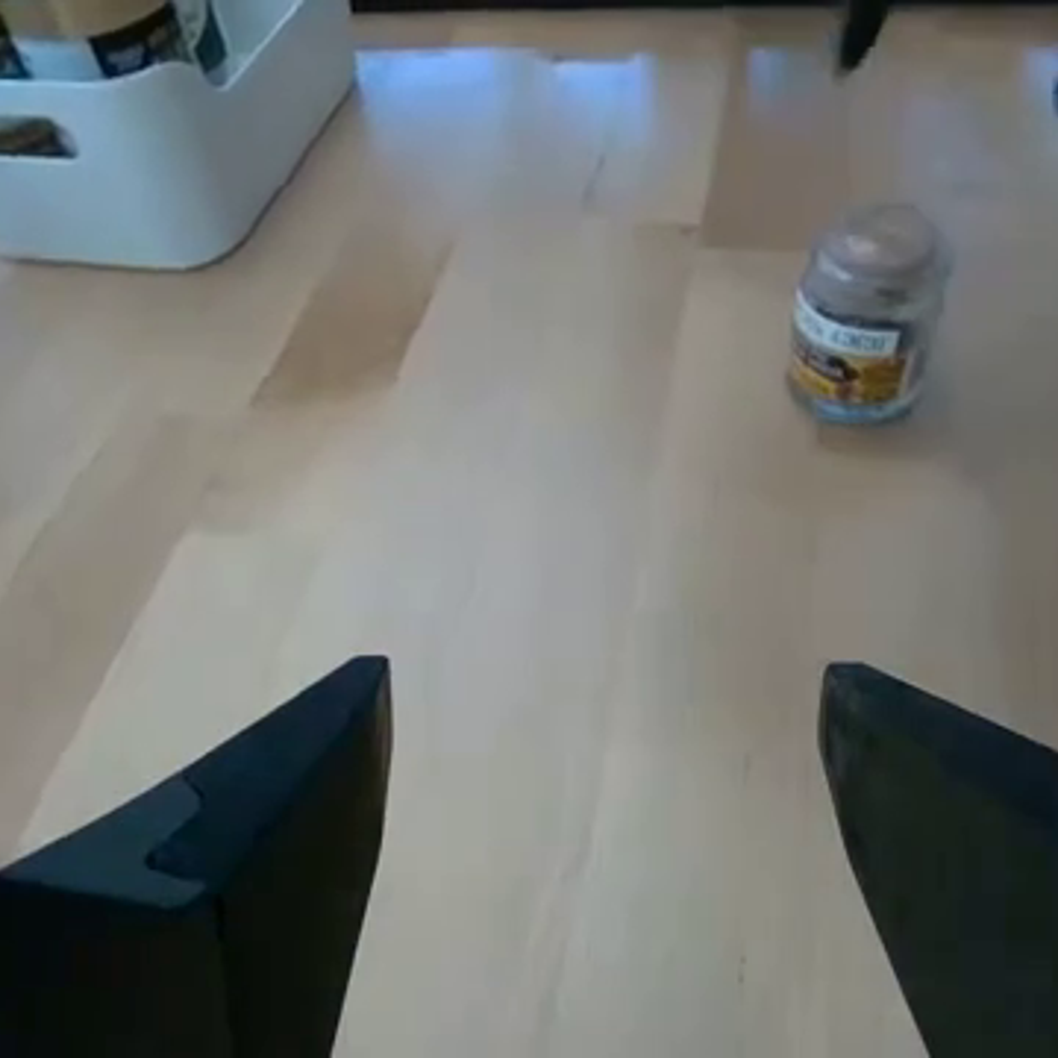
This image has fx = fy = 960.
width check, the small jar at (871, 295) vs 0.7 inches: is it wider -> Yes.
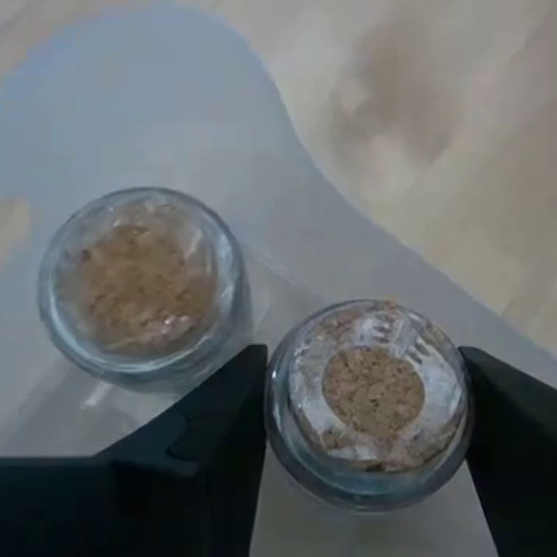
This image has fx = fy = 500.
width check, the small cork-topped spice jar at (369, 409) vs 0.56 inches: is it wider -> Yes.
